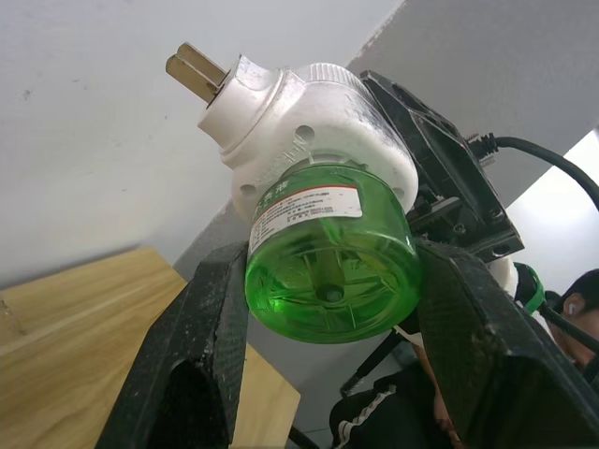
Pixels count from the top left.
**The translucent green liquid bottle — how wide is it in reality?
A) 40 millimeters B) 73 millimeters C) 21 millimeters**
A) 40 millimeters

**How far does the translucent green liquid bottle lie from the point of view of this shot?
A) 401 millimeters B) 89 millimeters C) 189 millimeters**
B) 89 millimeters

